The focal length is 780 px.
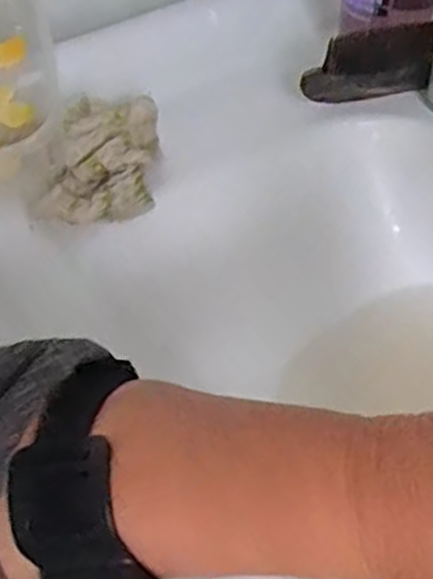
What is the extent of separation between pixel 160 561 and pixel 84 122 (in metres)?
0.31

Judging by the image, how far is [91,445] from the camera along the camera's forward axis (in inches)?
10.22

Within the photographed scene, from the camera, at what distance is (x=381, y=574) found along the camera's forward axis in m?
0.23

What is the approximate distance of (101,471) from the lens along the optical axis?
0.25 m

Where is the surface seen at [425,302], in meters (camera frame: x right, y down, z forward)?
(0.136, 0.008, 0.521)

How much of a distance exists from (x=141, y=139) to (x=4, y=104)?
9.3 cm

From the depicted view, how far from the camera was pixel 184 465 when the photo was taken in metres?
0.25

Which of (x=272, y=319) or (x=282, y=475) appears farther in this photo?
(x=272, y=319)

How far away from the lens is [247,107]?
0.56 meters

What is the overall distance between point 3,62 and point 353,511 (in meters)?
0.41

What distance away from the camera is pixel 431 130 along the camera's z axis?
54.6 cm

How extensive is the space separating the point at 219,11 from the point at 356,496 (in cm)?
45.8

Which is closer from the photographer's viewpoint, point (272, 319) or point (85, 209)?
point (85, 209)

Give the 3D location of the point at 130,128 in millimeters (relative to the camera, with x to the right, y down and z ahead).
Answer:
(-56, -105, 499)

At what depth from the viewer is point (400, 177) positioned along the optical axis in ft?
1.82

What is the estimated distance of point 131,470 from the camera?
0.25 m

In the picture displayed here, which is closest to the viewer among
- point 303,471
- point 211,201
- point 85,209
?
point 303,471

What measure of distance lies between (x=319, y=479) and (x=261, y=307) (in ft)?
1.03

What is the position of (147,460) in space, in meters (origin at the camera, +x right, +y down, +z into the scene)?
(-0.022, 0.054, 0.252)

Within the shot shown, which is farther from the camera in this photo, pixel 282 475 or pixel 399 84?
pixel 399 84

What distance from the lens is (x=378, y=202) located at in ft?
1.83

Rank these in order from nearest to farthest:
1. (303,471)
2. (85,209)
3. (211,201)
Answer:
(303,471) → (85,209) → (211,201)

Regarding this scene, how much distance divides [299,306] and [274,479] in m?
0.33
